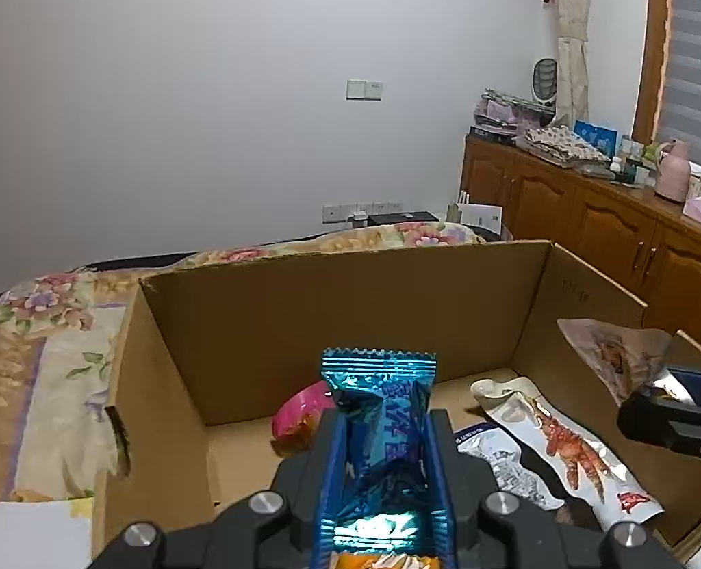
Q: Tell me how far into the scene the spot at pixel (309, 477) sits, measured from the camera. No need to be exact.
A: 3 inches
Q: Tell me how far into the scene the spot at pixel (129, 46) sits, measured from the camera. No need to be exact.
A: 53 inches
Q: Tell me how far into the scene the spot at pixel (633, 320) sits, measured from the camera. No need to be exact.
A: 9 inches
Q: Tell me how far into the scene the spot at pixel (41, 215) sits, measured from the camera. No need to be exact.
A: 59 inches
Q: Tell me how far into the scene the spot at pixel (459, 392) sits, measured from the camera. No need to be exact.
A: 13 inches
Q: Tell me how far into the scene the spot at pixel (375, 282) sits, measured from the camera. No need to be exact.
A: 11 inches
